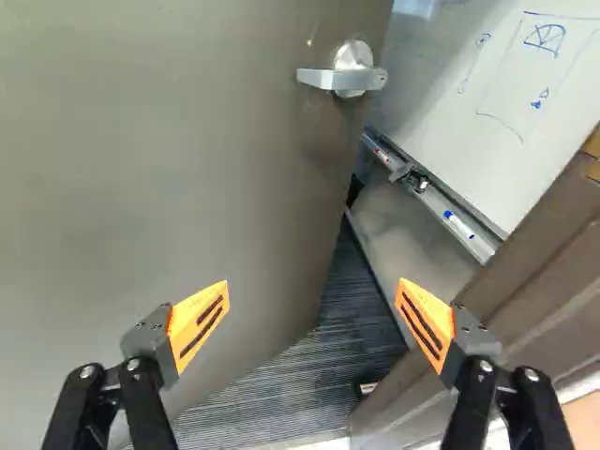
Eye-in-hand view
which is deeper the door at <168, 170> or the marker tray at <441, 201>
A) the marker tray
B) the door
A
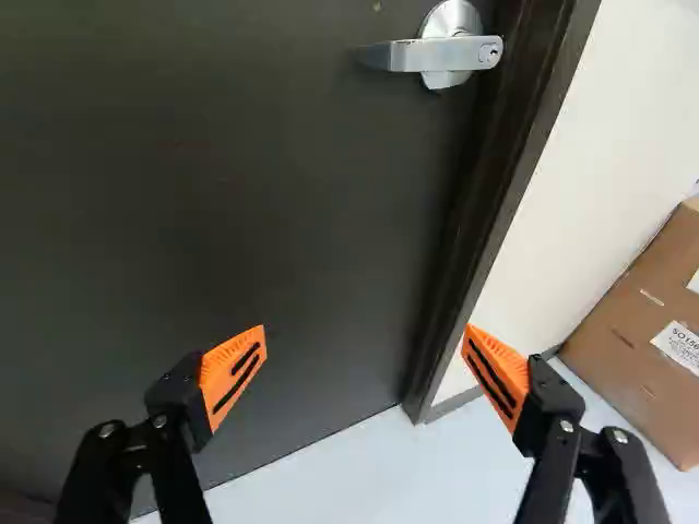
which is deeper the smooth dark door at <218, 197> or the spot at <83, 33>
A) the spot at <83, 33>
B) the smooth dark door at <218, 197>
B
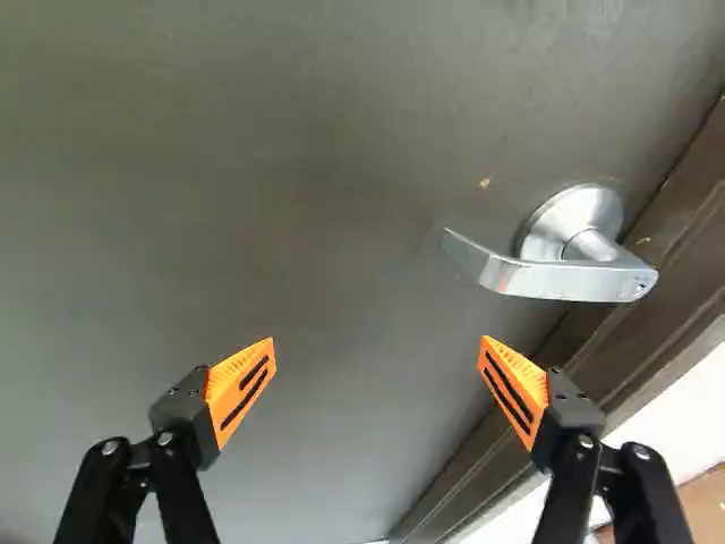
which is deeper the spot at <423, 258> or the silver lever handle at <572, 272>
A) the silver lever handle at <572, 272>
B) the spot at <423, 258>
B
